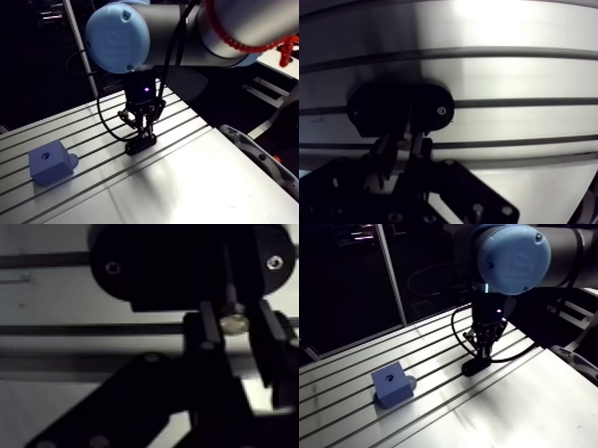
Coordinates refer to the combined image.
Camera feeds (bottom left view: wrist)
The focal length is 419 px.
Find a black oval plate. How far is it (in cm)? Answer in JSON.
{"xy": [158, 263], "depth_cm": 20.5}
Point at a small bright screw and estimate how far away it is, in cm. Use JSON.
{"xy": [112, 266], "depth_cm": 20.8}
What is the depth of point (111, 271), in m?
0.209
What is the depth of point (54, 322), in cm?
24.4
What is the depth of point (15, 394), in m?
0.267
